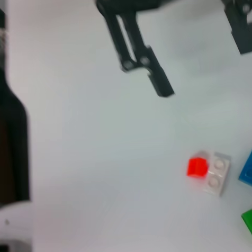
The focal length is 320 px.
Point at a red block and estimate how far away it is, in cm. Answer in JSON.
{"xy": [196, 167], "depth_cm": 27.7}
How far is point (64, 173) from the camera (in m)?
0.31
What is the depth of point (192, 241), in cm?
26.7
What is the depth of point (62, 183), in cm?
30.8
